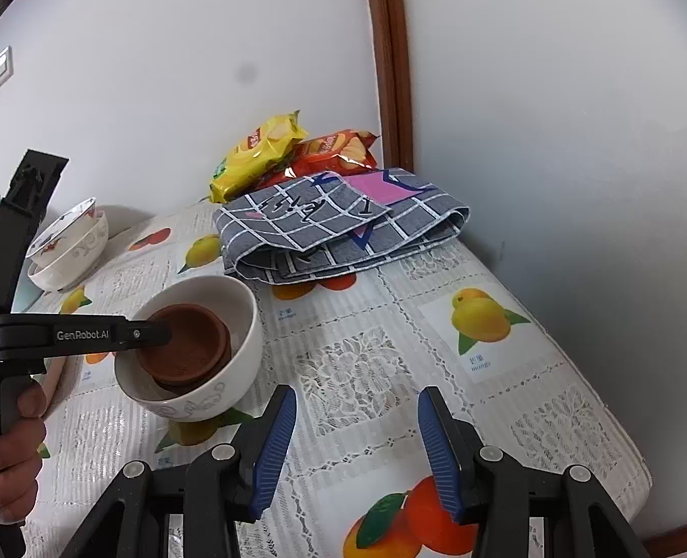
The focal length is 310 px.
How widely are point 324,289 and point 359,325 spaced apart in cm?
5.8

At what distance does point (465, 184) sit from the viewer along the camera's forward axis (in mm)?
479

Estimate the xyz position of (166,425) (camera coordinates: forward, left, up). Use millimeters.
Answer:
(200, 144, -111)

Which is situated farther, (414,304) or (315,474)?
(414,304)

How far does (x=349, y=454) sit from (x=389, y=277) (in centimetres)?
17.4

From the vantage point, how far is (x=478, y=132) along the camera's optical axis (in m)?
0.401

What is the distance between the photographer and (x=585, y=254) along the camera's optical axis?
277 mm

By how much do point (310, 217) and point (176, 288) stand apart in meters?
0.174

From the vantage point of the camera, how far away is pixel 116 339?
0.400 feet

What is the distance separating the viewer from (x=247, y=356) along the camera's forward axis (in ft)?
0.604

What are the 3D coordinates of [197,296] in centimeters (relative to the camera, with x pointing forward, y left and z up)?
(24.4, 12.3, -1.3)

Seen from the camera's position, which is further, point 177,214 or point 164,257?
point 177,214

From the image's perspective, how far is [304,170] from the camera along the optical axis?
0.457 metres

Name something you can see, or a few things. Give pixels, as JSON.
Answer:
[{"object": "white bowl", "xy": [245, 319]}]

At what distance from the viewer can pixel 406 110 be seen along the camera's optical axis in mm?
557

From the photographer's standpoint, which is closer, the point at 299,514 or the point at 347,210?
the point at 299,514

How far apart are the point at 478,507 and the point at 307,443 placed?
15.1 centimetres

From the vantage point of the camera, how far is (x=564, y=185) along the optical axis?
0.924 feet
